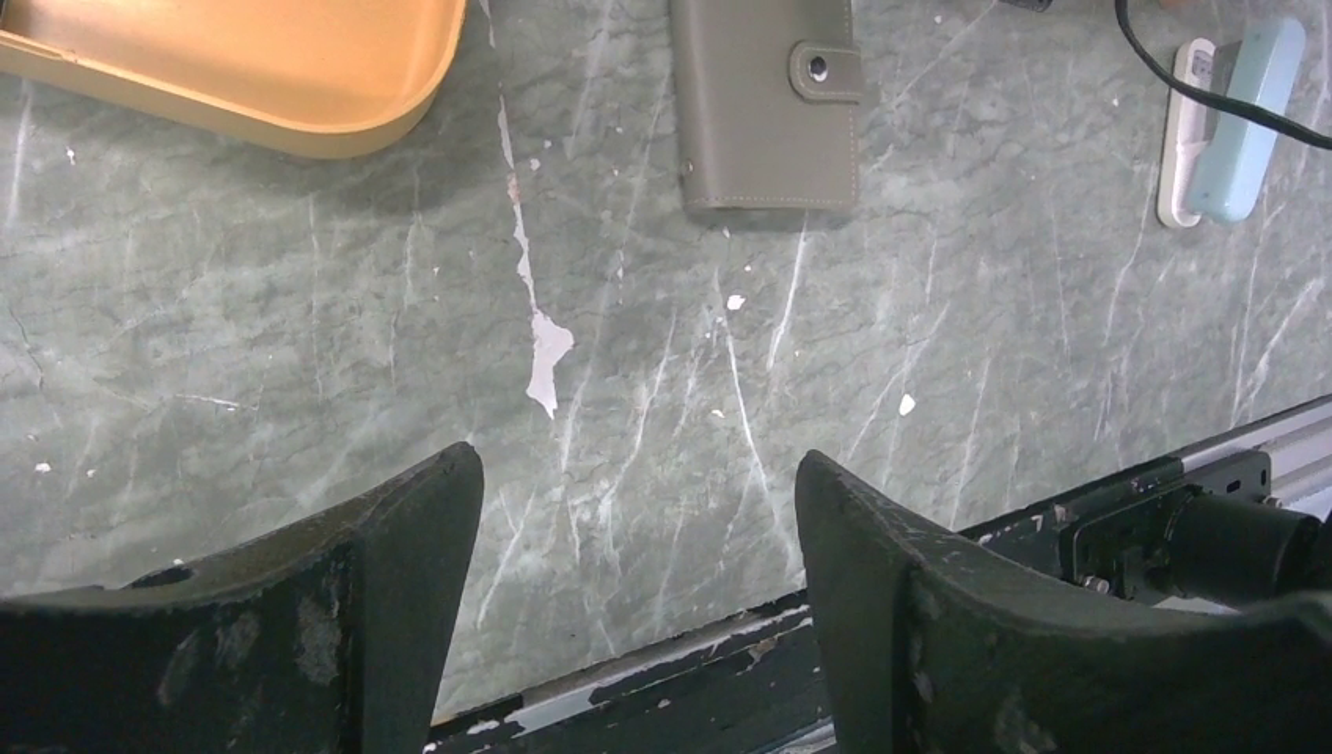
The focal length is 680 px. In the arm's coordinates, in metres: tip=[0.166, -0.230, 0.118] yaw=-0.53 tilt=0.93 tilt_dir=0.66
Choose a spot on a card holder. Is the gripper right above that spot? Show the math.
Card holder: at (770, 79)
Going straight down, the gripper lands at: (512, 415)
Offset right in the picture ≈ 0.096 m
Offset up in the picture ≈ 0.131 m
Picture right, in the arm's axes = (cos(yaw), sin(yaw)) = (cos(-0.53), sin(-0.53)) = (0.863, -0.506)
Picture up, in the arm's axes = (-sin(yaw), cos(yaw)) = (0.506, 0.863)
Move = offset right × picture right + offset up × picture up = 0.096 × (0.863, -0.506) + 0.131 × (0.506, 0.863) = (0.149, 0.064) m
Goal = tip + move = (0.166, -0.230) + (0.149, 0.064) = (0.315, -0.166) m
Length of the move = √(0.149² + 0.064²) = 0.162 m
Lined up (within 0.02 m)? 0.162 ≥ 0.02, so no
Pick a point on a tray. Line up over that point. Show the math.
Tray: at (307, 77)
Going straight down, the gripper lands at: (512, 415)
Offset right in the picture ≈ -0.066 m
Offset up in the picture ≈ 0.107 m
Picture right, in the arm's axes = (cos(yaw), sin(yaw)) = (cos(-0.53), sin(-0.53)) = (0.863, -0.506)
Picture up, in the arm's axes = (-sin(yaw), cos(yaw)) = (0.506, 0.863)
Move = offset right × picture right + offset up × picture up = -0.066 × (0.863, -0.506) + 0.107 × (0.506, 0.863) = (-0.003, 0.126) m
Goal = tip + move = (0.166, -0.230) + (-0.003, 0.126) = (0.163, -0.104) m
Length of the move = √((-0.003)² + 0.126²) = 0.126 m
Lined up before the move (within 0.02 m)? 0.126 ≥ 0.02, so no
